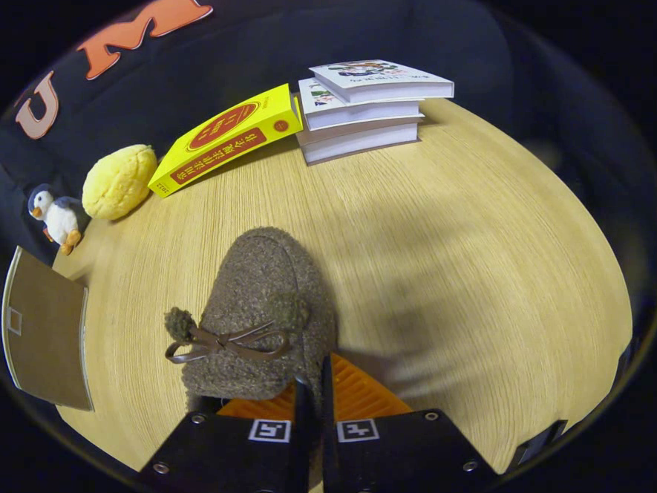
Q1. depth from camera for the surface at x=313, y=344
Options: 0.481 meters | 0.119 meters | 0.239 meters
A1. 0.119 meters

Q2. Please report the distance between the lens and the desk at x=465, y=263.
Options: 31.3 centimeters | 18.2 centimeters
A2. 18.2 centimeters

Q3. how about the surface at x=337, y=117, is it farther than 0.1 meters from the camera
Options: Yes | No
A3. Yes

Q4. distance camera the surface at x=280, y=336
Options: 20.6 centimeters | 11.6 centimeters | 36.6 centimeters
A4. 11.6 centimeters

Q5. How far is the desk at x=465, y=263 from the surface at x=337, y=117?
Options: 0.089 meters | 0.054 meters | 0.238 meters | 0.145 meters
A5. 0.238 meters

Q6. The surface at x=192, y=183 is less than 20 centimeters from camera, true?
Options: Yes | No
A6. No

